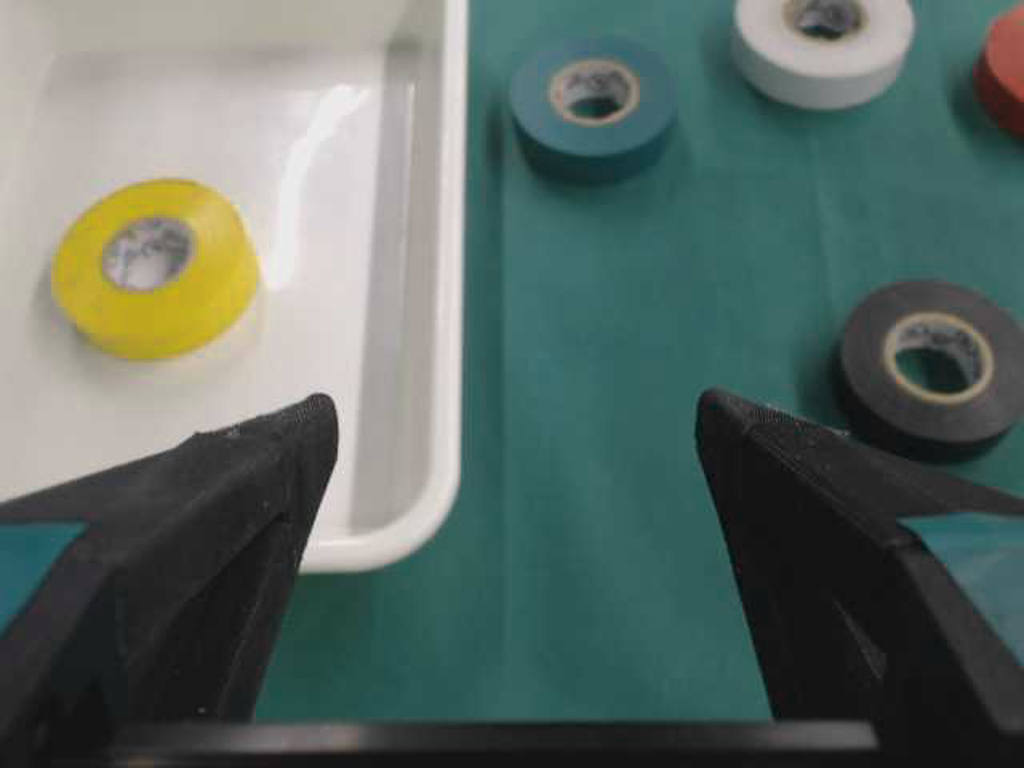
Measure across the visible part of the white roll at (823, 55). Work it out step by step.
Actual size: about 7.1 cm
Endpoints: (736, 55), (906, 55)
Size in pixels = 906 - 736 = 170 px
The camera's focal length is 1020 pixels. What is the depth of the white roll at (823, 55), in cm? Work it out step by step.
Distance = focal length * actual size / size in pixels = 1020 * 7.1 / 170 = 42.6 cm
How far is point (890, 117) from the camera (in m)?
0.438
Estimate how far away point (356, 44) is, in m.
0.472
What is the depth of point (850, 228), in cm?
40.9
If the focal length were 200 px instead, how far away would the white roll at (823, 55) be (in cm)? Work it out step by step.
Distance = focal length * actual size / size in pixels = 200 * 7.1 / 170 = 8.4 cm
